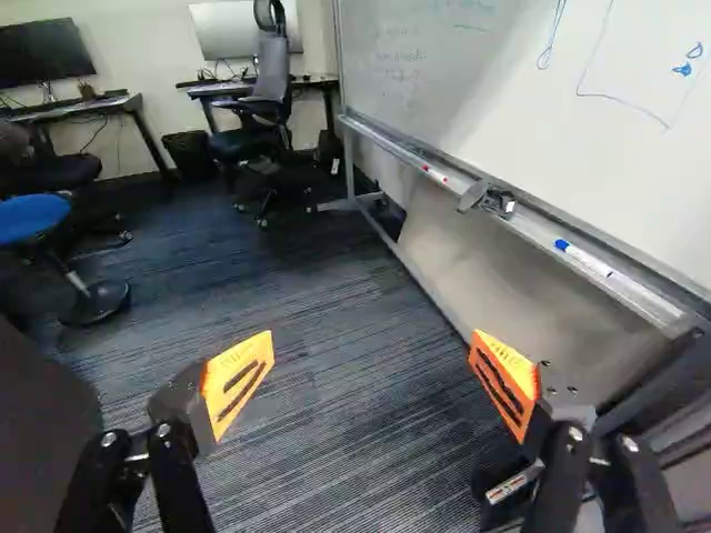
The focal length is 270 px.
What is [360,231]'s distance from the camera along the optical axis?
1.823m

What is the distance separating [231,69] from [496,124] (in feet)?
8.617

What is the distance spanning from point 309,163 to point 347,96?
1.442m

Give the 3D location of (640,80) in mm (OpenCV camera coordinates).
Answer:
(436, -313, 397)

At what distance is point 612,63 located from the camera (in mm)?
423

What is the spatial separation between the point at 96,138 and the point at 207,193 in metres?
1.076

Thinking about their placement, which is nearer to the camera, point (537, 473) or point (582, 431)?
point (582, 431)

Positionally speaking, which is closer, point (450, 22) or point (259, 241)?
point (450, 22)

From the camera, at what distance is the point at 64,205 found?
1.044 metres

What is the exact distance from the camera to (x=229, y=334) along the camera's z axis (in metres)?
1.214

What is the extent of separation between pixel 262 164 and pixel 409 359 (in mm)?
1562

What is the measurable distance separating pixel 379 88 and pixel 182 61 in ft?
6.812

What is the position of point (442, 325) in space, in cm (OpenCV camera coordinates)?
(35.7, 22.4, 122.3)

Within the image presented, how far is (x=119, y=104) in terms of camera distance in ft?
5.742

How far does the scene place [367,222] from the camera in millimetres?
1901

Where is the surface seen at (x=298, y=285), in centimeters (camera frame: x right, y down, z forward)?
(-36.8, 4.6, 144.5)

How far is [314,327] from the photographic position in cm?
123.8

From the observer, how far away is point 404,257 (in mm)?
1481

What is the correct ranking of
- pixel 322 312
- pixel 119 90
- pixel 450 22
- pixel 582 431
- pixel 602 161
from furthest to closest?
pixel 119 90 → pixel 322 312 → pixel 450 22 → pixel 602 161 → pixel 582 431

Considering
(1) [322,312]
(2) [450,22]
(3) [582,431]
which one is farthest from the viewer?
(1) [322,312]

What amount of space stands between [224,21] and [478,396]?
10.036 feet

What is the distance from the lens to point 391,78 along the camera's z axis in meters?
1.050

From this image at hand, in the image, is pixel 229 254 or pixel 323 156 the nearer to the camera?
pixel 229 254
